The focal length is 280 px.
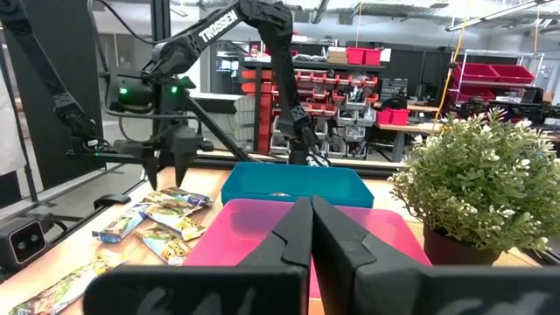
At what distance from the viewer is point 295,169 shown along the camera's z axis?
2.072 feet

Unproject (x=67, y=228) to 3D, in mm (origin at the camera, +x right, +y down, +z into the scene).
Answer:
(-341, 111, 448)

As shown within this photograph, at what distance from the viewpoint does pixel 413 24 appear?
411.5cm

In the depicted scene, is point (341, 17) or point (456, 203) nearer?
point (456, 203)

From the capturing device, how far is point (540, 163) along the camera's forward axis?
284 mm

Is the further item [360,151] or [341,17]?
[341,17]

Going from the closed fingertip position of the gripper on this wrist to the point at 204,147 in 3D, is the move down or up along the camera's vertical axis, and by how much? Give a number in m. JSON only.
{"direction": "up", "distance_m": 0.044}

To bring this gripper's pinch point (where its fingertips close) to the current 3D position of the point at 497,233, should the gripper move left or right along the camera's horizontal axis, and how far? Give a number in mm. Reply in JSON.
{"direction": "right", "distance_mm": 198}

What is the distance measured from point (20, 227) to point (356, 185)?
1.732 feet

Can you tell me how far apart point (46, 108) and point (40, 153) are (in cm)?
39.1

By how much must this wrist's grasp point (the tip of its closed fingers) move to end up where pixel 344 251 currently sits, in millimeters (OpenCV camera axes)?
(4, 2, -45)

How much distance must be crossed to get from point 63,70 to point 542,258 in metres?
3.092

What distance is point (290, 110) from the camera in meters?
0.714

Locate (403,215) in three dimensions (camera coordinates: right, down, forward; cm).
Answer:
(24.6, 11.3, 56.9)

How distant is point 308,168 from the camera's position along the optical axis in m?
0.631

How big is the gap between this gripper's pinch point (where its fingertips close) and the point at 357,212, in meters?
0.332

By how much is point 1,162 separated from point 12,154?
95 millimetres

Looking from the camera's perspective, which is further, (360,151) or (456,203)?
(360,151)

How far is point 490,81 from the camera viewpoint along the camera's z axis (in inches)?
134.50

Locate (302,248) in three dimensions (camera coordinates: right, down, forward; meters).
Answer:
(0.005, 0.021, 0.065)

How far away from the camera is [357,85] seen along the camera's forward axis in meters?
2.250

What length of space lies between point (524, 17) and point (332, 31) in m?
2.643

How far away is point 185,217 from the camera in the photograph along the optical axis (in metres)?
0.491

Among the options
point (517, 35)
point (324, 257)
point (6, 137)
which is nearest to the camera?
point (324, 257)

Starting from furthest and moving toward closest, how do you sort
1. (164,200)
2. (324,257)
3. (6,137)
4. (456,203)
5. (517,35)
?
(517,35) → (6,137) → (164,200) → (456,203) → (324,257)

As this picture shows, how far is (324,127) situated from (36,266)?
7.154 ft

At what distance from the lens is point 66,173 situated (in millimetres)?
2688
